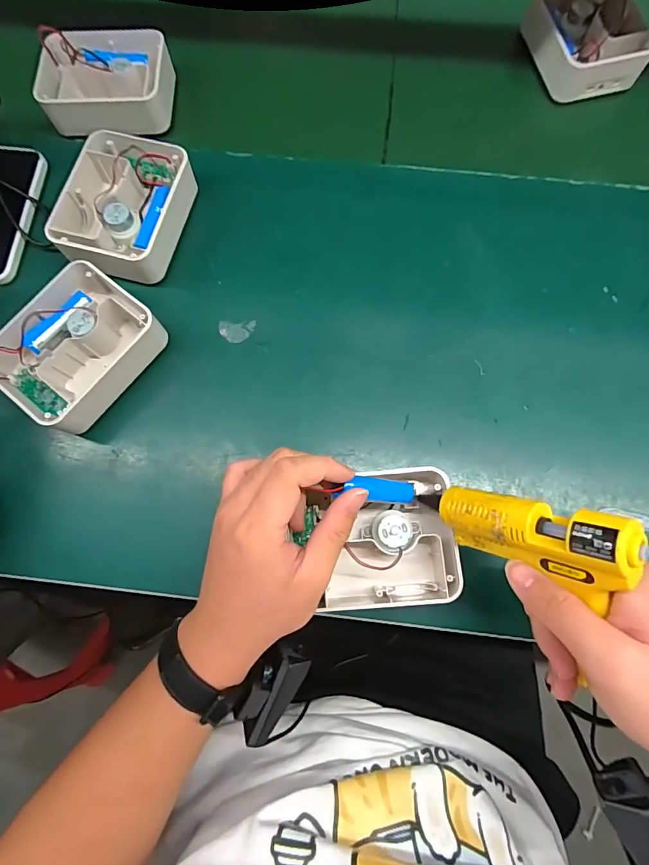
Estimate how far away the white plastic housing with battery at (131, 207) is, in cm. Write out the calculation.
Edges: (164, 141), (110, 276)
Real span: about 13.8 cm
Span in the image = sqrt((164 - 110)^2 + (276 - 141)^2) = 145 px
Focal length: about 420 px
Depth = focal length * real span / span in the image = 420 * 13.8 / 145 = 40.0 cm
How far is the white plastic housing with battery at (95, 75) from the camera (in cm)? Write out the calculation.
Edges: (33, 82), (176, 82)
Real span: about 15.0 cm
Span in the image = 176 - 33 = 143 px
Depth = focal length * real span / span in the image = 420 * 15.0 / 143 = 44.1 cm
